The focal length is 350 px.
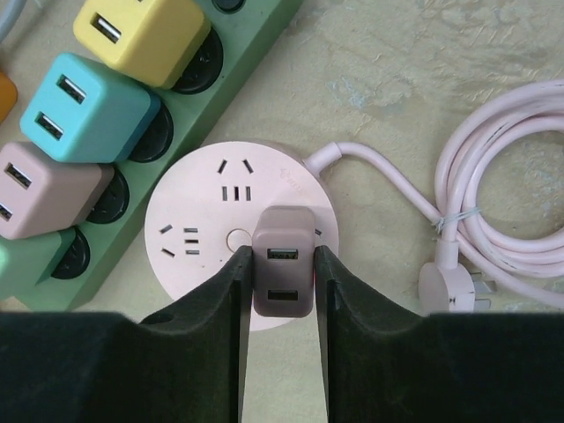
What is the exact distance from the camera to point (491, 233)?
0.619 ft

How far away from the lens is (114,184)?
18.9 centimetres

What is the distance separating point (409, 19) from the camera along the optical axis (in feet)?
0.604

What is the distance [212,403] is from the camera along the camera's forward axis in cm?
7.0

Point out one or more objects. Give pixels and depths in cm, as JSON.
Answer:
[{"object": "socket", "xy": [212, 198], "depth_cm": 18.6}, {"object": "plug", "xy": [282, 276], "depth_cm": 14.3}, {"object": "green strip", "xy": [251, 48], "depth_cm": 17.2}]

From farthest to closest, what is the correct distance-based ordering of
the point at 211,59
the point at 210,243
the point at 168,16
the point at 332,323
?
the point at 210,243 → the point at 211,59 → the point at 168,16 → the point at 332,323

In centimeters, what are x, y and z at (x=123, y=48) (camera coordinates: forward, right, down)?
(12.8, -6.1, -6.3)

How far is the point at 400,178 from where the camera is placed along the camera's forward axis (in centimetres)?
19.7

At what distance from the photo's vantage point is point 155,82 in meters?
0.154

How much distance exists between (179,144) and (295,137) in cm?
6.6

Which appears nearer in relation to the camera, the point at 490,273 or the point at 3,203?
the point at 3,203

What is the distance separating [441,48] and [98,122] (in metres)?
0.175

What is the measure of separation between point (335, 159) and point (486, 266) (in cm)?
10.1

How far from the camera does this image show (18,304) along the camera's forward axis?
0.248m

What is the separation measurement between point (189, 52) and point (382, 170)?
0.118 m

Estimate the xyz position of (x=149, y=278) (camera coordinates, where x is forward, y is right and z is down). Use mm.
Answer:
(232, -93, 42)

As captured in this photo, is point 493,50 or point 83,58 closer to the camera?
point 83,58

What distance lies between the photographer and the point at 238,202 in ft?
0.606
